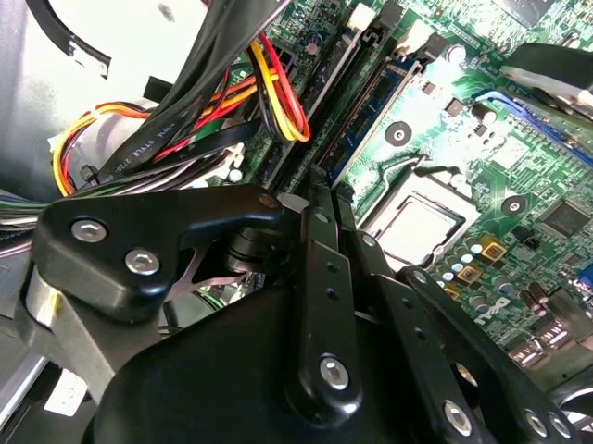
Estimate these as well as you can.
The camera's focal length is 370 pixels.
Using depth, how far is pixel [491, 382] from pixel [186, 67] in cm? No need to be exact.
11 centimetres.
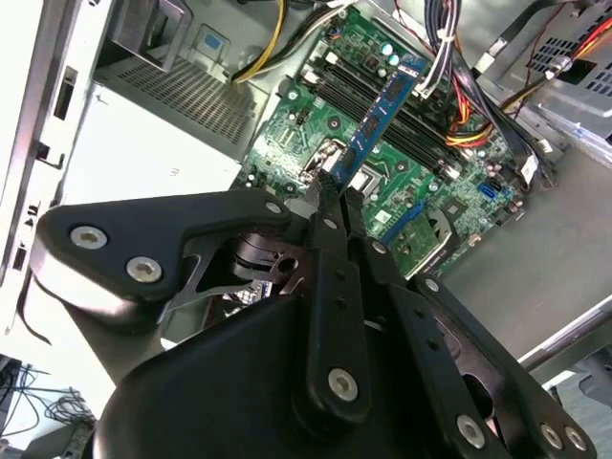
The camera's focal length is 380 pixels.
Using depth, how far is pixel [375, 184] from pixel [32, 428] in cm? No need to be exact.
255 centimetres.
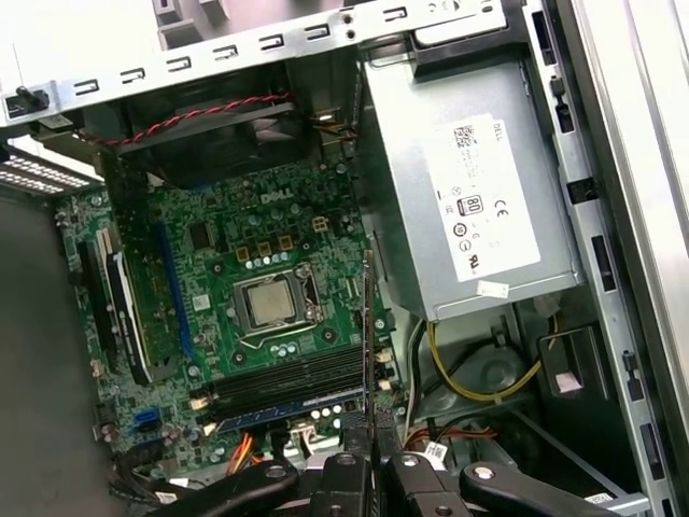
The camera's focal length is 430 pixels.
Using depth, how far is pixel [234, 463] from pixel [557, 44] in cm? No need to be exact.
31 centimetres.
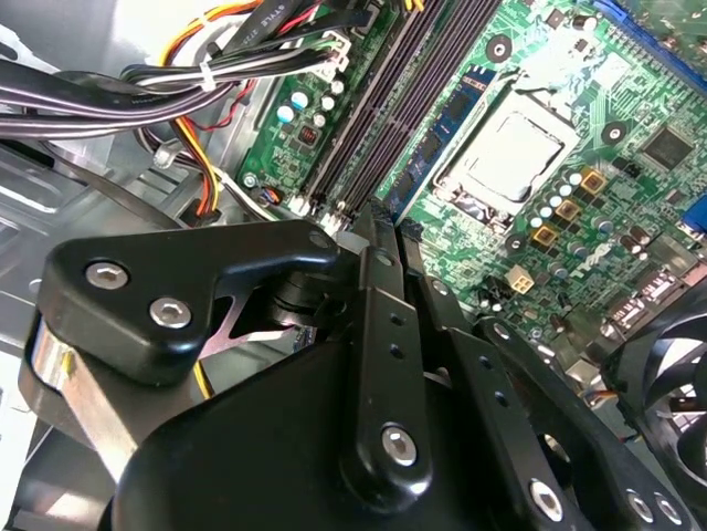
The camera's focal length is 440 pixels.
Using depth, how far is pixel [472, 418] from pixel [222, 197] in cm? No need to be exact.
20 centimetres.
